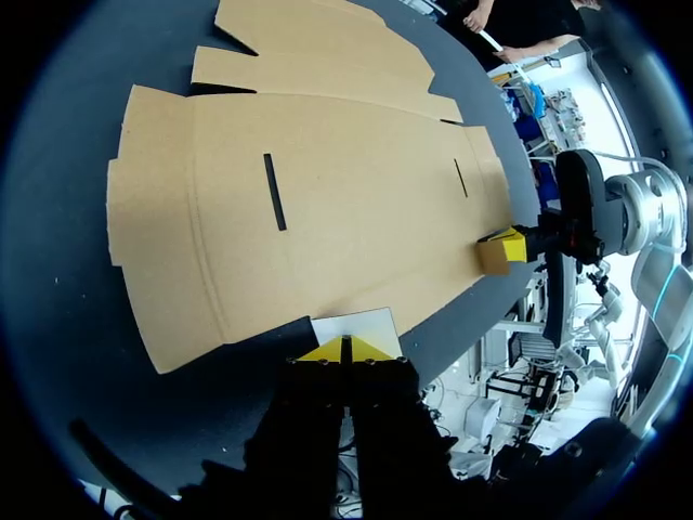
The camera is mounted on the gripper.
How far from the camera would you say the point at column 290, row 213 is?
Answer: 4.5 inches, roughly.
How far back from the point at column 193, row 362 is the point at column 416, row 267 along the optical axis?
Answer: It's 3.0 inches deeper.
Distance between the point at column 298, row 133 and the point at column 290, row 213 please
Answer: That's roughly 2.0 inches.
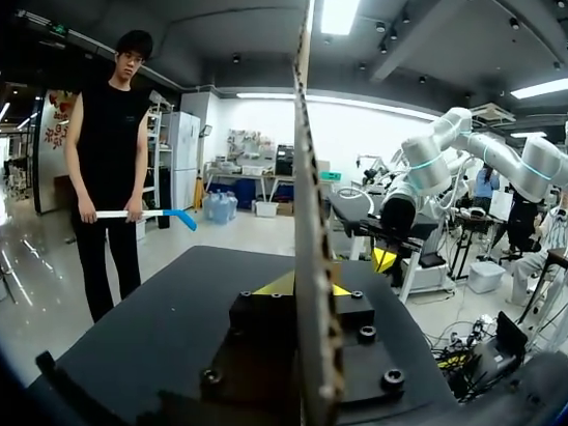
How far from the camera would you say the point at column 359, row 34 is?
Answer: 100.9 inches, roughly.
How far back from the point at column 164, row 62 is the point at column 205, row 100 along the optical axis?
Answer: It's 45.9 inches deeper.
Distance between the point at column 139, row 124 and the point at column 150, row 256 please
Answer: That's roughly 71.0 inches.
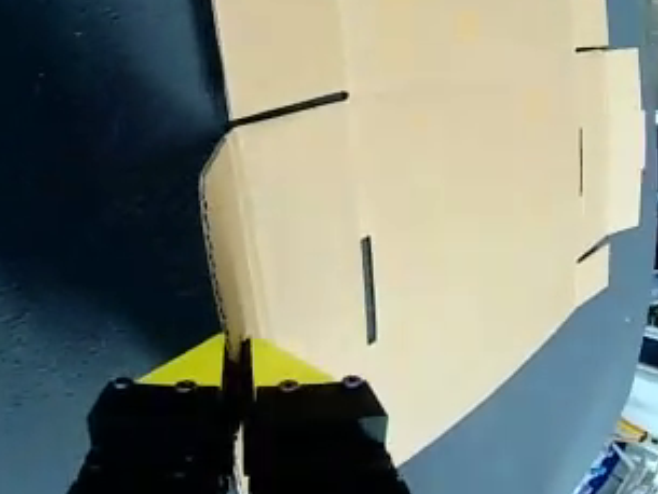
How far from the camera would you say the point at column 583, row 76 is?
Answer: 9.2 inches, roughly.
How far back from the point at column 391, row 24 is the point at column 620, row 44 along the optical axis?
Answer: It's 6.5 inches deeper.
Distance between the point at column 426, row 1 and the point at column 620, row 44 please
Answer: That's roughly 10.9 inches.
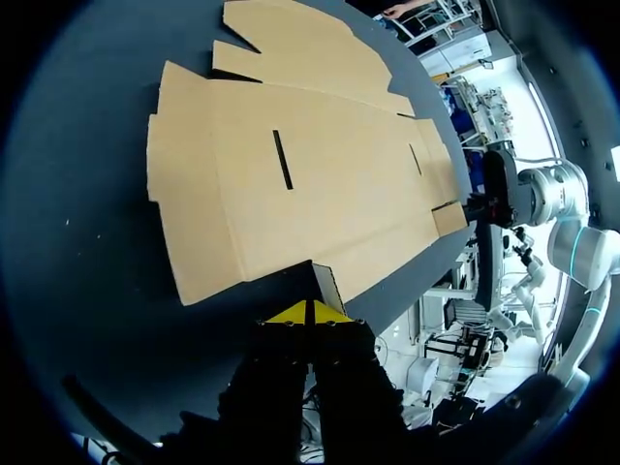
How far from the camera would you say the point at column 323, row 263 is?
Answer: 5.5 inches, roughly.
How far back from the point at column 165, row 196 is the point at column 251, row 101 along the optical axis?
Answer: It's 1.3 inches deeper.
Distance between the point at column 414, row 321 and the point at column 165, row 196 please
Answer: That's roughly 79.8 inches.
